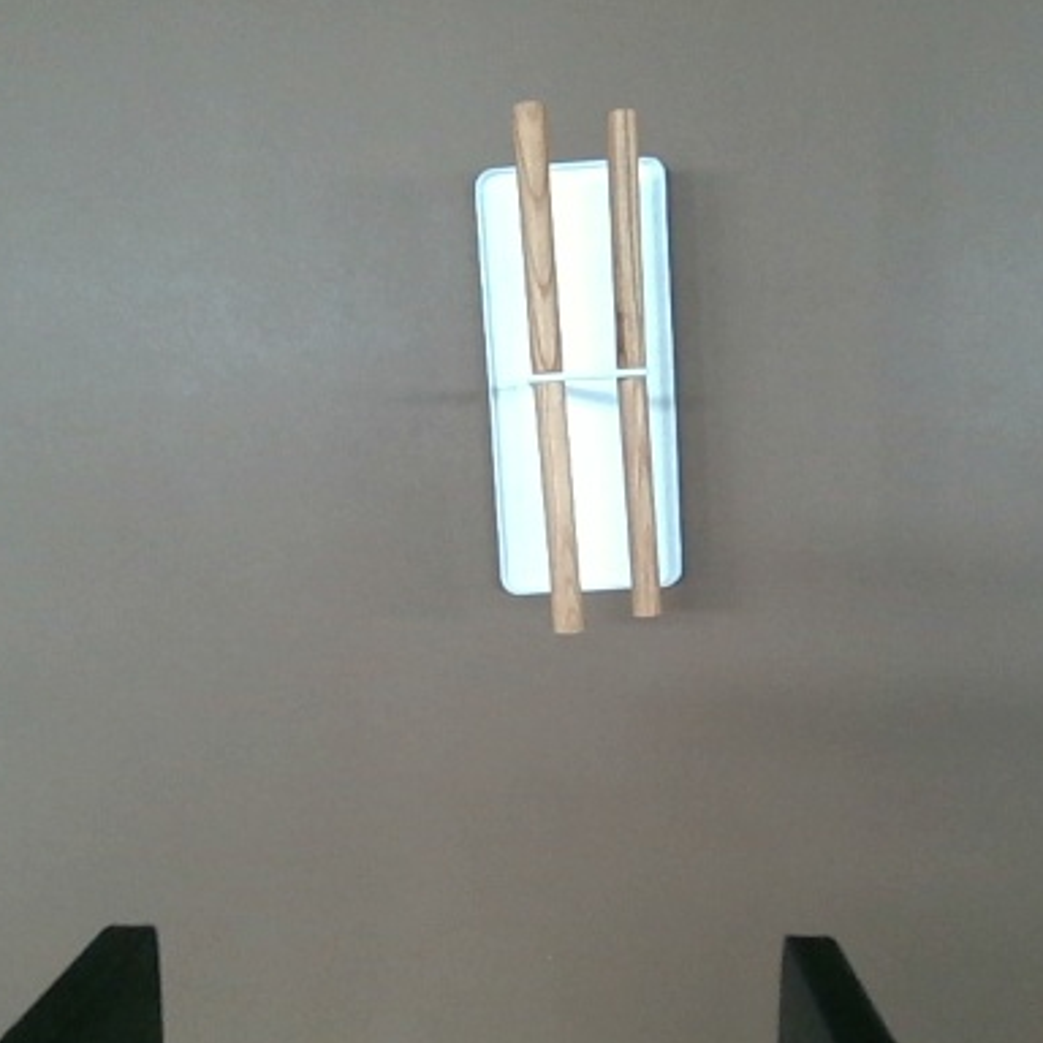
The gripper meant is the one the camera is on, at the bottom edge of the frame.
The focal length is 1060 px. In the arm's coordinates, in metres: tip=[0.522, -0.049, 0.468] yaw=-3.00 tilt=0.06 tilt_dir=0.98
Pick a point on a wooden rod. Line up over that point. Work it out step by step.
Wooden rod: at (525, 118)
Where the gripper would land: (550, 600)
Gap right in the picture: about -0.004 m
Gap up in the picture: about 0.234 m
Picture right, in the arm's axes = (cos(yaw), sin(yaw)) = (cos(-3.00), sin(-3.00)) = (-0.990, -0.141)
Picture up, in the arm's axes = (-sin(yaw), cos(yaw)) = (0.141, -0.990)
Move = gap right * picture right + gap up * picture up = -0.004 * (-0.990, -0.141) + 0.234 * (0.141, -0.990) = (0.037, -0.231) m
Target = tip + move = (0.522, -0.049) + (0.037, -0.231) = (0.559, -0.280) m
Length of the move = sqrt(0.037^2 + (-0.231)^2) = 0.234 m
Lined up to begin with (within 0.02 m)? 0.234 >= 0.02, so no
